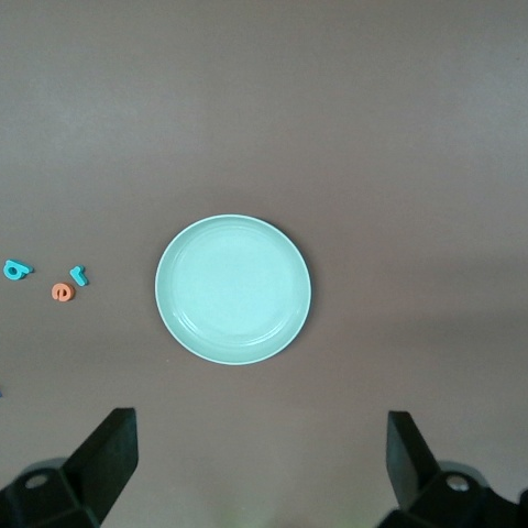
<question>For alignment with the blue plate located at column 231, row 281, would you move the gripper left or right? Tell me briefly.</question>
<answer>Confirmed: left.</answer>
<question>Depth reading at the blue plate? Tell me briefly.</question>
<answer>About 56.0 centimeters.</answer>
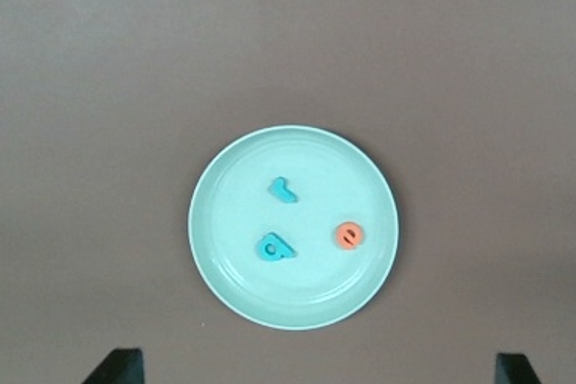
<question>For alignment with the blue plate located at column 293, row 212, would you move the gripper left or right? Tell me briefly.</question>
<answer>Confirmed: left.</answer>
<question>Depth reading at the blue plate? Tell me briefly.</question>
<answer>About 58.1 centimeters.</answer>
